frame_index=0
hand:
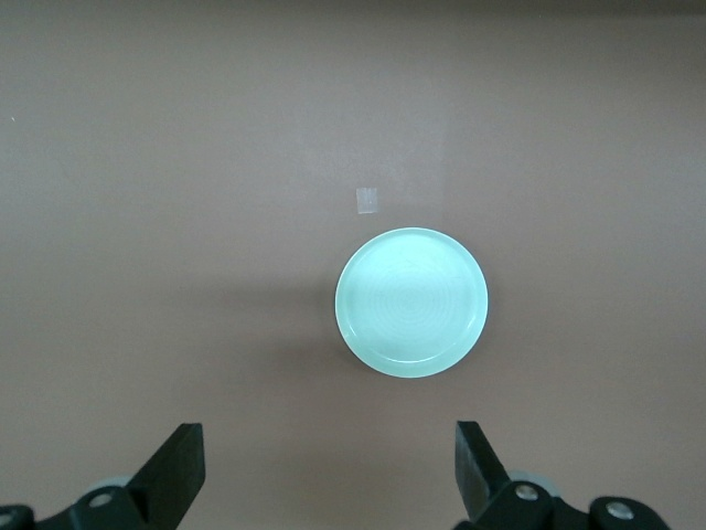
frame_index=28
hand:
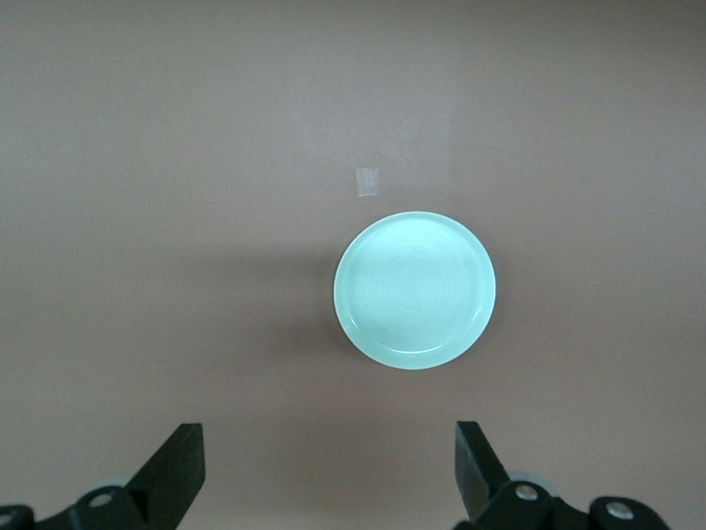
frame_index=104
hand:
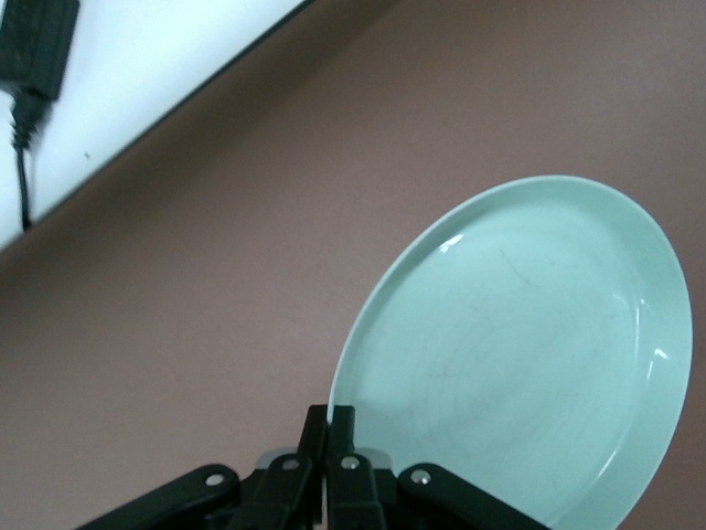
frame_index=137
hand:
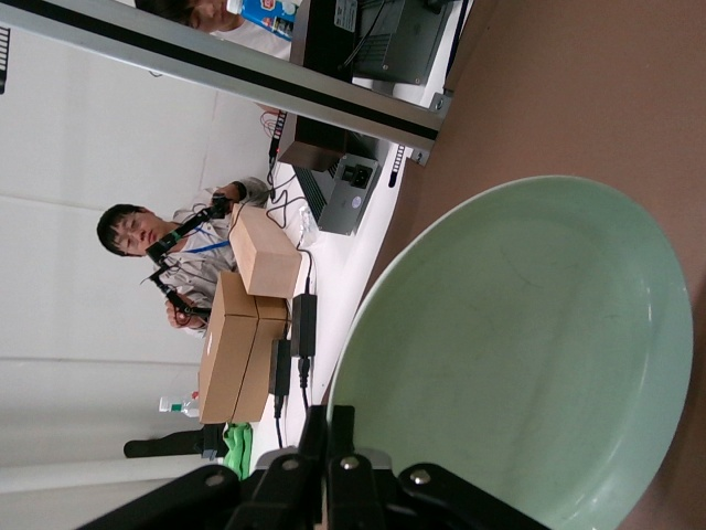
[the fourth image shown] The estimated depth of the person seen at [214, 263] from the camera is 166.2 centimeters.
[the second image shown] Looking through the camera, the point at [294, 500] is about 54.5 centimeters away.
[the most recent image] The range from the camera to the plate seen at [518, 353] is 18.2 centimeters.
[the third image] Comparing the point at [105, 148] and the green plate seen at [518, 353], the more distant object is the point at [105, 148].
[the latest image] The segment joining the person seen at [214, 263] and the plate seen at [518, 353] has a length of 160.6 centimeters.
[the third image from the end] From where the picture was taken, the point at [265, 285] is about 49.6 centimeters away.
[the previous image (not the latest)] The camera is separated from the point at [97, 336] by 35.4 centimeters.
